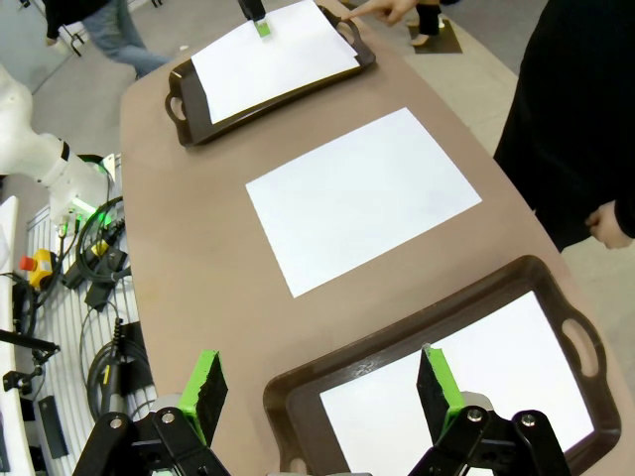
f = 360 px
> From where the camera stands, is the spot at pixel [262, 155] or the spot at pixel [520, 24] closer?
the spot at pixel [262, 155]
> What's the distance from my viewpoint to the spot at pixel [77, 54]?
2.883 metres
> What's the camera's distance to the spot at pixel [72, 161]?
0.679 metres
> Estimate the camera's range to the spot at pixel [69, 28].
2.773 metres
